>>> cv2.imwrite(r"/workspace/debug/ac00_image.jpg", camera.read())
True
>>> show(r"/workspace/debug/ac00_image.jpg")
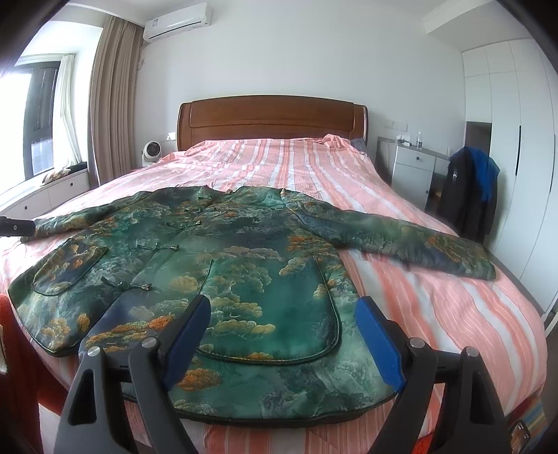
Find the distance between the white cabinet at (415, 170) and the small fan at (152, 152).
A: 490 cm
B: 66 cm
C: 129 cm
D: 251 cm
D
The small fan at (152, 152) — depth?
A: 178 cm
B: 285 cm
A
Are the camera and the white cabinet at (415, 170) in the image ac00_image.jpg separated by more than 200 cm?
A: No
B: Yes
A
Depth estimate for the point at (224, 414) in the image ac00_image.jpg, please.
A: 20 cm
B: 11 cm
B
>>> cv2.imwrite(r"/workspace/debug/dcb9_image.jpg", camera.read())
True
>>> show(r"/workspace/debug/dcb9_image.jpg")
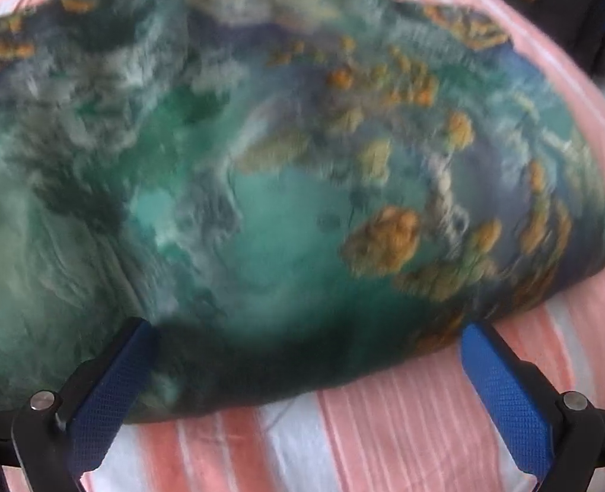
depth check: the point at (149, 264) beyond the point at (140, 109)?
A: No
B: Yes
A
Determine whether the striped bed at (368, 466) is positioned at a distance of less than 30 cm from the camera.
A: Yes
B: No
A
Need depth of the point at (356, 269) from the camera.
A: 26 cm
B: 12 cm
B
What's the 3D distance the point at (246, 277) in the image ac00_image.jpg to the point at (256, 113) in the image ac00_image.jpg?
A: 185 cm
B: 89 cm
A
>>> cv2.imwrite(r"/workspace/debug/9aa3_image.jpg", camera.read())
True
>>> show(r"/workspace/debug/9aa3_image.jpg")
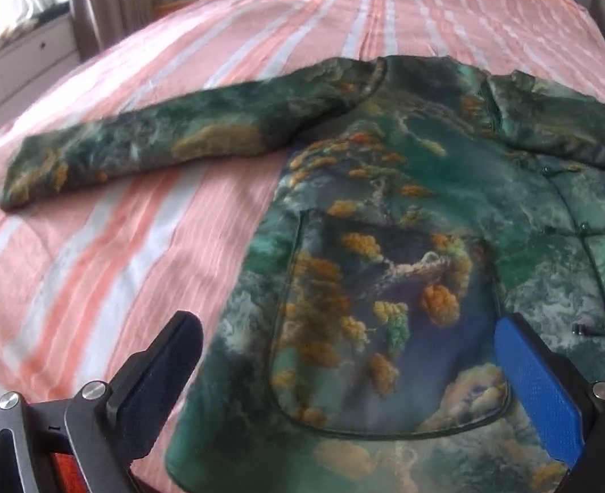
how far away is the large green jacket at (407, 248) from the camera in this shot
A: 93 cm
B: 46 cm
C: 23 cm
C
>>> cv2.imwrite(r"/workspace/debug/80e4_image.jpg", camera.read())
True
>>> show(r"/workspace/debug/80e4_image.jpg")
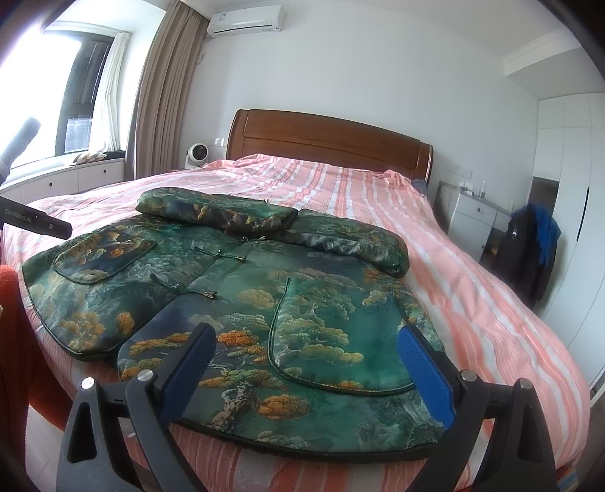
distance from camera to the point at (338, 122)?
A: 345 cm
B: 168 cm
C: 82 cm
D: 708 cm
B
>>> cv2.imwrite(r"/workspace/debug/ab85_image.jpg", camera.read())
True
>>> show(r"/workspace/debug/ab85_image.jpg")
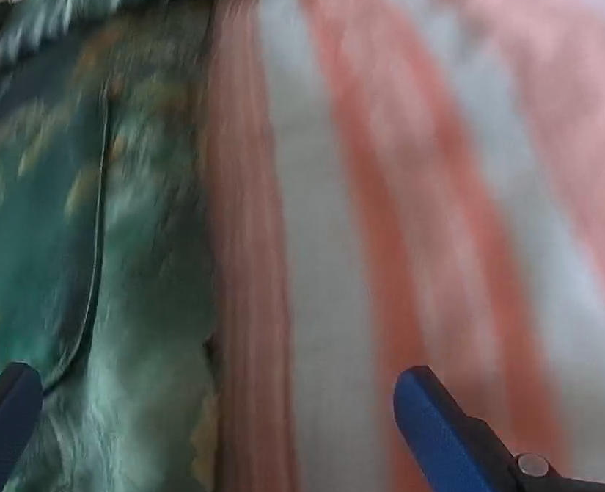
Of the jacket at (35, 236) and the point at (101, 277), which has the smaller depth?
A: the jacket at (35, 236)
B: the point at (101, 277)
B
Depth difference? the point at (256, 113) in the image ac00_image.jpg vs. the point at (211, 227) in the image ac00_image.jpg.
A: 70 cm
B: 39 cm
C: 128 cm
C
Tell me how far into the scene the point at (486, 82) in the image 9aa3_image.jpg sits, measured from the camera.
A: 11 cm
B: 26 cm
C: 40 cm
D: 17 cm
C
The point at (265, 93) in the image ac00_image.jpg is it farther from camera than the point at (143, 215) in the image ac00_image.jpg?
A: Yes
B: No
A
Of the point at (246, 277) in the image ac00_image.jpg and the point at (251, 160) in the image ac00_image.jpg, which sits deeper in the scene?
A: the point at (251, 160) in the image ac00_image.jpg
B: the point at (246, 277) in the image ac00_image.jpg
A
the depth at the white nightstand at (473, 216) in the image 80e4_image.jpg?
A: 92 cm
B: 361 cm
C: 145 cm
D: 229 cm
C
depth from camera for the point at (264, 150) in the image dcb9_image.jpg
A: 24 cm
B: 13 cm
B
